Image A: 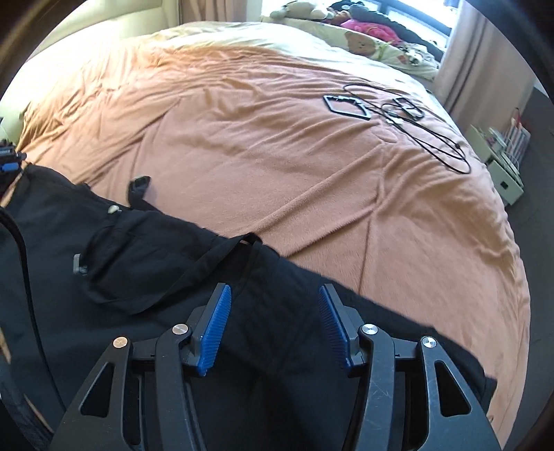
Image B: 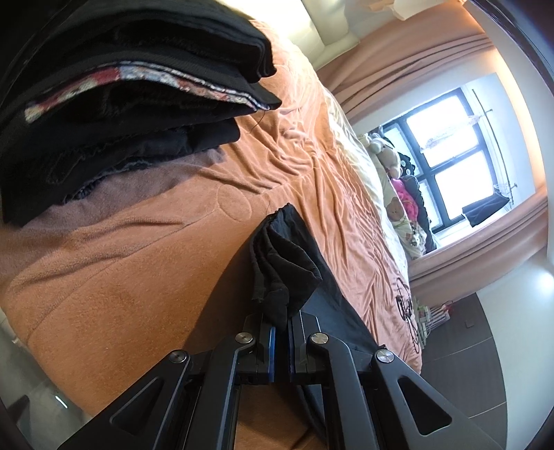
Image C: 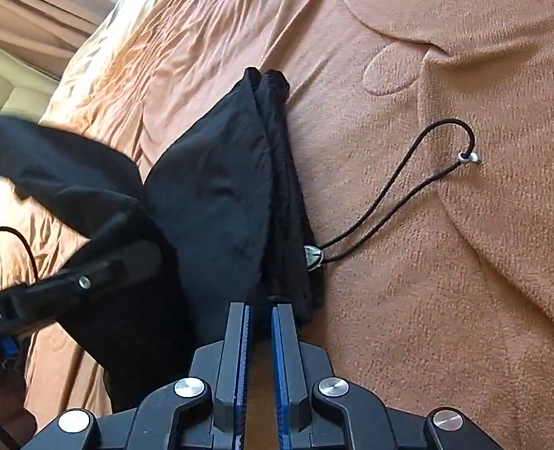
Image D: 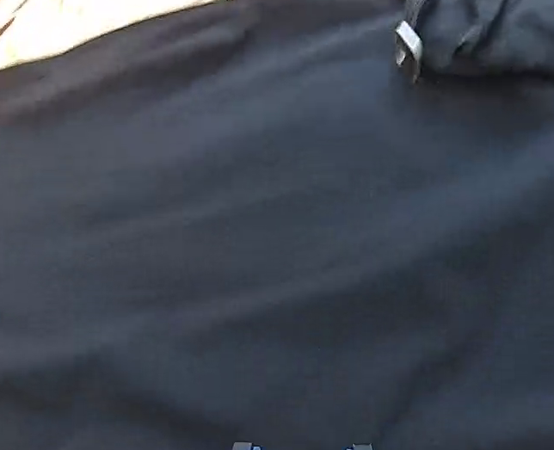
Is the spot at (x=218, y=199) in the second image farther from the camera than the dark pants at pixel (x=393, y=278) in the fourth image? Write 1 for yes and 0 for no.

1

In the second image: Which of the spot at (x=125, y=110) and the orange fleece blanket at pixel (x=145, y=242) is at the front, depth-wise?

spot at (x=125, y=110)

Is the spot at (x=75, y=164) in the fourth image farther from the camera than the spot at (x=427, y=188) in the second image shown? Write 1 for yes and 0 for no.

0

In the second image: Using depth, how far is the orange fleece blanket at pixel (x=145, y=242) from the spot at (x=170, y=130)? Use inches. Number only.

4.5

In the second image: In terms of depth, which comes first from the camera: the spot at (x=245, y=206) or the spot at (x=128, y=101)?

spot at (x=128, y=101)

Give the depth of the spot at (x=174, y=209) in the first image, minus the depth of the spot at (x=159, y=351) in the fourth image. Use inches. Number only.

1.4

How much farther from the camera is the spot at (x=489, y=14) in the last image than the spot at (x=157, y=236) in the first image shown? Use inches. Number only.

1.2

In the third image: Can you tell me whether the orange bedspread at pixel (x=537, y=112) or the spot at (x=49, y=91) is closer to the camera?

orange bedspread at pixel (x=537, y=112)

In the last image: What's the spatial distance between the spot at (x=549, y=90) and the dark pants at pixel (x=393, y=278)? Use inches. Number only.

3.6

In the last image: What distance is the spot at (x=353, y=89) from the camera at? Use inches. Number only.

7.9

